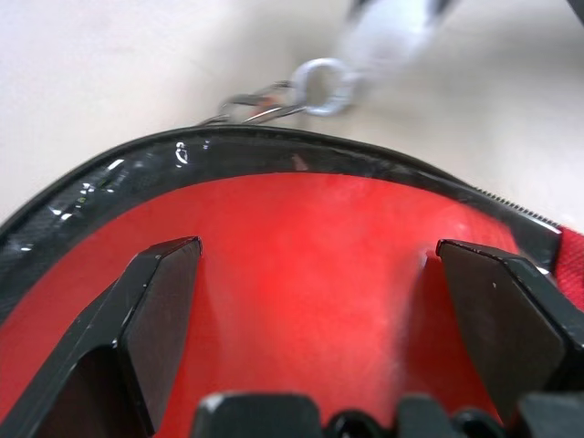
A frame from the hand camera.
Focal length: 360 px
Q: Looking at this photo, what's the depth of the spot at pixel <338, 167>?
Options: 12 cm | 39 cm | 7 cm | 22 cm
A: 12 cm
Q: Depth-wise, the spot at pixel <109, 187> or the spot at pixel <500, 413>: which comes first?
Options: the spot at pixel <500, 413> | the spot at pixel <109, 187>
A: the spot at pixel <500, 413>
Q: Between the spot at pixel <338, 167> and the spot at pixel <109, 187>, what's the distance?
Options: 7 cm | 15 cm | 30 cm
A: 7 cm
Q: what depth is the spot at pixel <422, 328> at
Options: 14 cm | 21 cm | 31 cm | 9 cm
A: 9 cm
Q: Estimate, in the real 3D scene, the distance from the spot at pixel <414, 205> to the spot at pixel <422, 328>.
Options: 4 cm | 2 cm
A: 4 cm
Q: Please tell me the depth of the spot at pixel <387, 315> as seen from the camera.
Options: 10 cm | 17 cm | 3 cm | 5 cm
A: 10 cm
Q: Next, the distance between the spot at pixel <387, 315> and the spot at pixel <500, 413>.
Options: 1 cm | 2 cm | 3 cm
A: 3 cm
